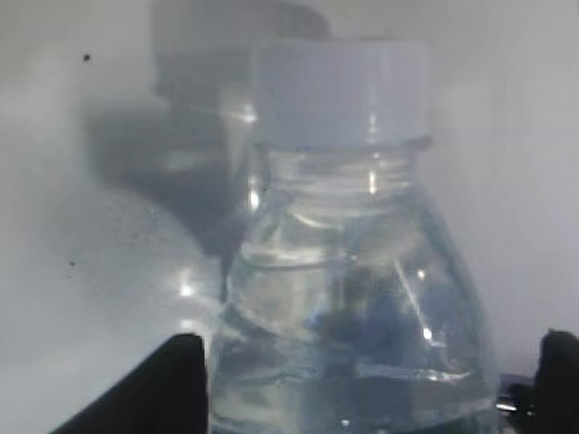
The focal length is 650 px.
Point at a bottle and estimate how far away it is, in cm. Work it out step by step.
Position in the image: (355, 376)
Edges: (227, 294), (473, 294)
Size in the image = 473 − 227 = 246 px
Real size ≈ 6.1 cm
Distance = focal length × real size / size in the image = 650 × 6.1 / 246 = 16.1 cm
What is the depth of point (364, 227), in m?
0.154
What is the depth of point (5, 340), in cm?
14.5
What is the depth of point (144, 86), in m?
0.138
